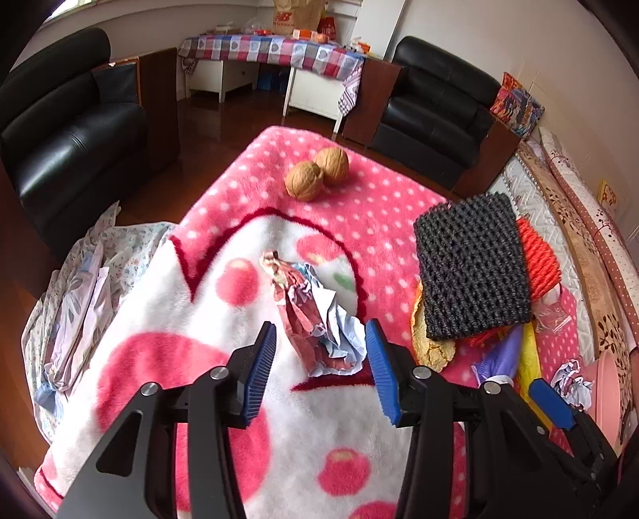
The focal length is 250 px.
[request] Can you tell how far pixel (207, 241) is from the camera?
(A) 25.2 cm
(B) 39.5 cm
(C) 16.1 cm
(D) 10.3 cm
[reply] (C)
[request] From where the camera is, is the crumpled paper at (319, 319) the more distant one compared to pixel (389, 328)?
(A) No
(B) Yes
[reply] (A)
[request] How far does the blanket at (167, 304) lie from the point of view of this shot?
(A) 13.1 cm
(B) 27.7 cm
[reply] (A)
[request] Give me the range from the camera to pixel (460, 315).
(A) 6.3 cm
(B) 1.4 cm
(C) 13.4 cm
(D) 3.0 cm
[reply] (C)
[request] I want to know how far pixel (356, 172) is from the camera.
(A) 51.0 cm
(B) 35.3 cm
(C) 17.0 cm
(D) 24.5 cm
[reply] (D)
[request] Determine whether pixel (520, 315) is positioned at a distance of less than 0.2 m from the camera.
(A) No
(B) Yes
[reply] (B)
